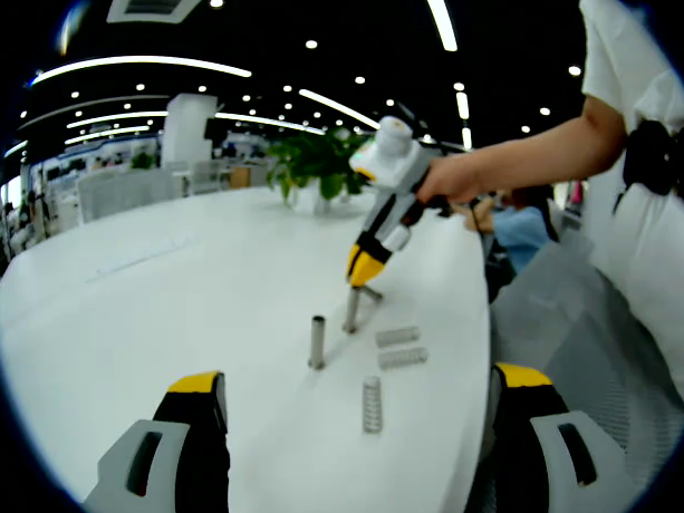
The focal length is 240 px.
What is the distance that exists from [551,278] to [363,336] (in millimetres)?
283

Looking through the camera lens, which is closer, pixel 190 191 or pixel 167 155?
pixel 190 191

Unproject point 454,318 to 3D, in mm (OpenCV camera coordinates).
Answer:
(164, 90, 310)

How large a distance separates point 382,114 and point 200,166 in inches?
173.08

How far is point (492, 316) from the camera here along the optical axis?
33.1 centimetres

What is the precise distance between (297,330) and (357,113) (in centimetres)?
605.5

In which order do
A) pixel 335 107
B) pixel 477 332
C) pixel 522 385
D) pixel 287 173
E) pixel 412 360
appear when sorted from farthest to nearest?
pixel 335 107
pixel 287 173
pixel 477 332
pixel 412 360
pixel 522 385

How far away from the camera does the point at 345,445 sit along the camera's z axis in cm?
13.6

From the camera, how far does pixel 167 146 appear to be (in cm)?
388.0

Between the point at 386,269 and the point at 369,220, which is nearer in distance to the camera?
the point at 369,220

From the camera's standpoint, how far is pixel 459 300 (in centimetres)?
35.8

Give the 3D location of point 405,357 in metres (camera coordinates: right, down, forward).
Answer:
(0.066, 0.106, 0.227)

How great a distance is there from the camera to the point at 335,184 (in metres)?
0.713

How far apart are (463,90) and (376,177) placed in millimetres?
4672

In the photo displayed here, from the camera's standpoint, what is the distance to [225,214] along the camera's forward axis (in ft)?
2.233

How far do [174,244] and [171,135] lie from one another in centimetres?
564.5

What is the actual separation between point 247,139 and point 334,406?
6.434m

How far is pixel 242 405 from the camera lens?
15.6 centimetres

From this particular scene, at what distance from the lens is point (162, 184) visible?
883 millimetres

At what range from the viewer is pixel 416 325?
290mm

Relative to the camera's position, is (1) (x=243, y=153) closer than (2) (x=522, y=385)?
No

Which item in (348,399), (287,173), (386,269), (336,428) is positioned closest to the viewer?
(336,428)

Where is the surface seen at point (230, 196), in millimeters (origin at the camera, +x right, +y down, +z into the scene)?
(-501, -268, 956)
